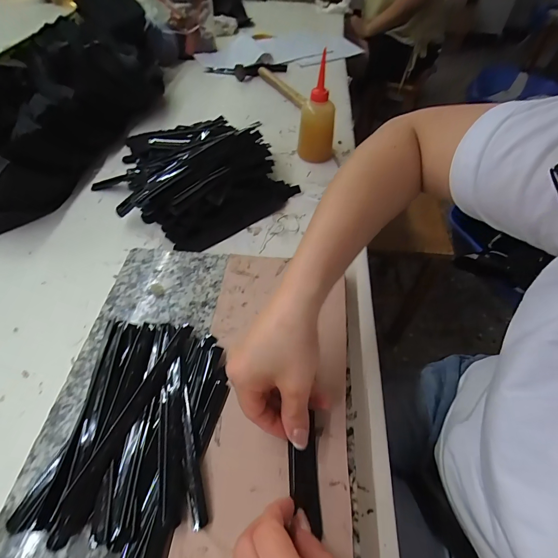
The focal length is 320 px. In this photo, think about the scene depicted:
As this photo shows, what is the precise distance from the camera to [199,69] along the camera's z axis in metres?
0.84

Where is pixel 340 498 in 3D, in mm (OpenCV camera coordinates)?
(49, 176, 260)

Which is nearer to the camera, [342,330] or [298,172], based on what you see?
[342,330]

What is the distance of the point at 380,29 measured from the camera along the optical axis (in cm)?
131.2

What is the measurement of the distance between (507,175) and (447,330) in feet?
3.68

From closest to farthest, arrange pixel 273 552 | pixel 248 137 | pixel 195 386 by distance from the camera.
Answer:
pixel 273 552 → pixel 195 386 → pixel 248 137

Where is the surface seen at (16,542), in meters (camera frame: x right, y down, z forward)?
(-0.195, 0.196, 0.241)

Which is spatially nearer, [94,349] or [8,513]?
[8,513]

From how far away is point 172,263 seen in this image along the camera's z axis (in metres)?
0.41

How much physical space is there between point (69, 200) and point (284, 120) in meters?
0.44

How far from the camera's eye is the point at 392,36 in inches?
52.68

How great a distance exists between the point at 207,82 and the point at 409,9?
3.519ft

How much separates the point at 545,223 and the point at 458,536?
0.32 metres

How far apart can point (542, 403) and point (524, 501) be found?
0.07 m

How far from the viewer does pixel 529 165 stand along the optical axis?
225mm

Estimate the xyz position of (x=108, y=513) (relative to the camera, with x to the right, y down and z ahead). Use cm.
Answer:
(-13.0, 17.9, 24.7)

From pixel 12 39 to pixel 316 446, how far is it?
0.96m

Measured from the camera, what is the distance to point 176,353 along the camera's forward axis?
0.33 metres

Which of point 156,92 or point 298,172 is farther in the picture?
point 156,92

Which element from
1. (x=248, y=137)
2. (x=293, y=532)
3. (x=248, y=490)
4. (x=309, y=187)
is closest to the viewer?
(x=293, y=532)

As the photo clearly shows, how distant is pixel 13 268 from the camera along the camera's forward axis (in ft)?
1.40

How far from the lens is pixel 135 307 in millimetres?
370

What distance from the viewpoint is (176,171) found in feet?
1.49
